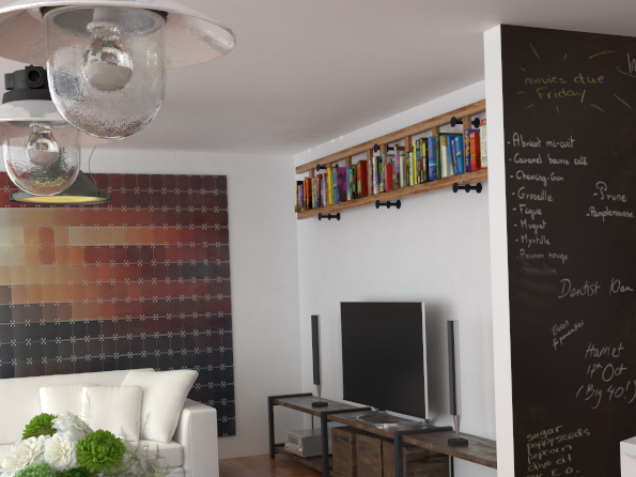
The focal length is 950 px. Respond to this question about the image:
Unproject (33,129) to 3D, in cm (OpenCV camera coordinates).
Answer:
(-61, -23, 208)

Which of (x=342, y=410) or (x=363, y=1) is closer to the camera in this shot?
(x=363, y=1)

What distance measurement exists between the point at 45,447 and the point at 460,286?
4.15 metres

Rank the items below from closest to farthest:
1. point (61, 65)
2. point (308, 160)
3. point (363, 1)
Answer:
1. point (61, 65)
2. point (363, 1)
3. point (308, 160)

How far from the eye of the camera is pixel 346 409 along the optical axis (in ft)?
21.9

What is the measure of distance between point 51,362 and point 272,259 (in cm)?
195

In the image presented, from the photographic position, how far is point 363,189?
21.1 feet

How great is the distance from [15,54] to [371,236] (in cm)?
531

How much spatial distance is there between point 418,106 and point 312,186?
4.83ft

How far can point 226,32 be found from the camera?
1.37 m

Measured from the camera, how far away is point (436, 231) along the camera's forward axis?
584cm

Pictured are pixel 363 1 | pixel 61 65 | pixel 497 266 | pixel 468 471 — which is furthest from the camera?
pixel 468 471

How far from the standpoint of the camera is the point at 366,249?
6792mm

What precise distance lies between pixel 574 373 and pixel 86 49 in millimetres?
3402

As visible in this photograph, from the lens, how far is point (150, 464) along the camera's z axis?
1.69m

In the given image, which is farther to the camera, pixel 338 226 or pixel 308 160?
pixel 308 160

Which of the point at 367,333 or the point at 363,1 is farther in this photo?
the point at 367,333

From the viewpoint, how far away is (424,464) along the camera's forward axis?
5.65m

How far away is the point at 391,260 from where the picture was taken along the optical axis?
253 inches

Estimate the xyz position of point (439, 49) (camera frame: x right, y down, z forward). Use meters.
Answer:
(0.59, -0.91, 4.63)

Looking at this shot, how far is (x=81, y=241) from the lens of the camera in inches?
291

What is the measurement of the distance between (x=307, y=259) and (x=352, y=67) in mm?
3087

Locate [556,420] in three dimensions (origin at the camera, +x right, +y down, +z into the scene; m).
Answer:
(1.08, 0.82, 4.20)
